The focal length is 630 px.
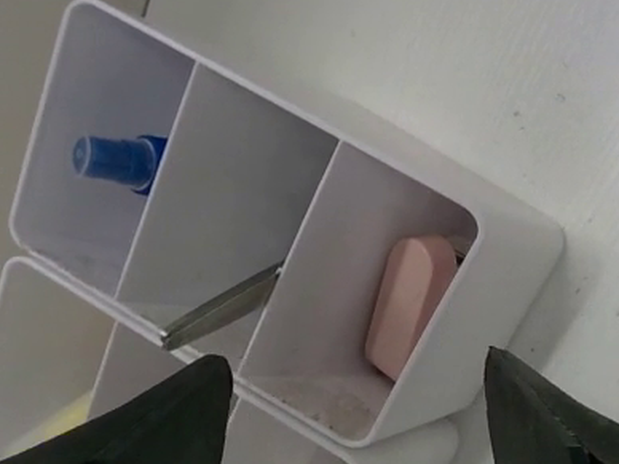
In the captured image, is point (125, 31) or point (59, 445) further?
point (125, 31)

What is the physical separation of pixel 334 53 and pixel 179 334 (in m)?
0.204

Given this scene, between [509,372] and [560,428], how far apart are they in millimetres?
31

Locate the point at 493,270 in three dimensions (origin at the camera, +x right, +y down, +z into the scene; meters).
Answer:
(0.060, 0.012, 0.200)

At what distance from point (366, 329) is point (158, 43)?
0.132 metres

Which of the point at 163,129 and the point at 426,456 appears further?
the point at 163,129

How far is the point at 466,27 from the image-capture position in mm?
273

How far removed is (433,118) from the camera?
282mm

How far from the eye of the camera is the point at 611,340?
0.720ft

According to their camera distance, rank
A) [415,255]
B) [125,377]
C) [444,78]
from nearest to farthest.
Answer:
[415,255]
[125,377]
[444,78]

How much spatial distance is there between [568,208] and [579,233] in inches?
0.43

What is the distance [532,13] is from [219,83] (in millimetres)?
129

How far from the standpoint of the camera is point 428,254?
228 mm

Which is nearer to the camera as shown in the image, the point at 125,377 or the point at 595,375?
the point at 595,375

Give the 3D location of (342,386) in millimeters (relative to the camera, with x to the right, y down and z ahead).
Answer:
(13, 60, 241)

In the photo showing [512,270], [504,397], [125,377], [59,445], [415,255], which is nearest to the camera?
[59,445]

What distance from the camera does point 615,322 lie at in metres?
0.219

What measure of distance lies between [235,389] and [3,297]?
10.4 centimetres

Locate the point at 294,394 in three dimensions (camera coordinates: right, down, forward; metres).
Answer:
(-0.005, 0.058, 0.224)

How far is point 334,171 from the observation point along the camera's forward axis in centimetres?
20.0

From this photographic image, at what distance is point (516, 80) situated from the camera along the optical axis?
0.255 metres

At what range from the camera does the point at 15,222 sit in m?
0.251

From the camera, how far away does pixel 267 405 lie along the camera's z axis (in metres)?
0.218
